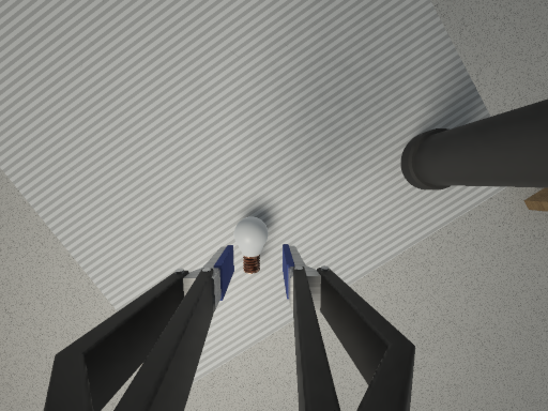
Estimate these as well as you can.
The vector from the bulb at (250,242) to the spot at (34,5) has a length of 45.5 cm.
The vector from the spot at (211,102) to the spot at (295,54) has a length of 14.3 cm.
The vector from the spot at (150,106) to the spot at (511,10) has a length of 201.9 cm.
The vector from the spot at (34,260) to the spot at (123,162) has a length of 167.9 cm.
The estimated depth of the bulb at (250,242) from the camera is 26.1 cm.
